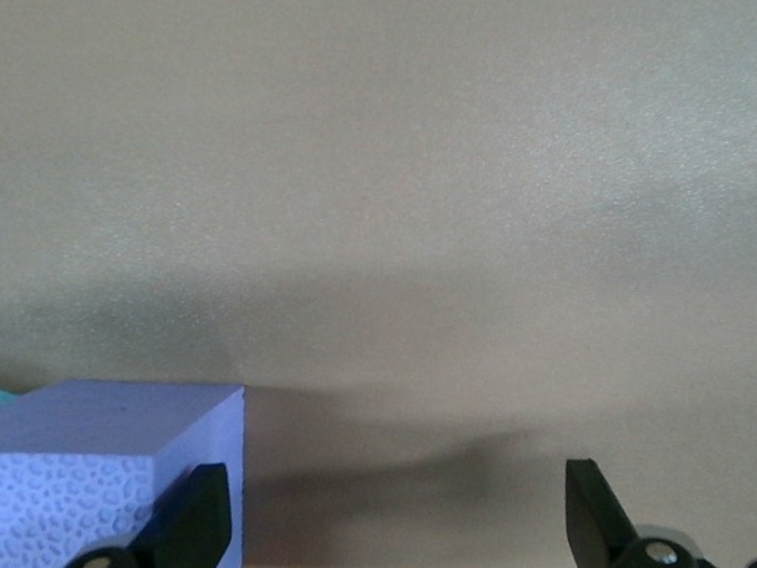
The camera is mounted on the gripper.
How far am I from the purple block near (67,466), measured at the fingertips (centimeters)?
Approximately 8.2 centimeters.
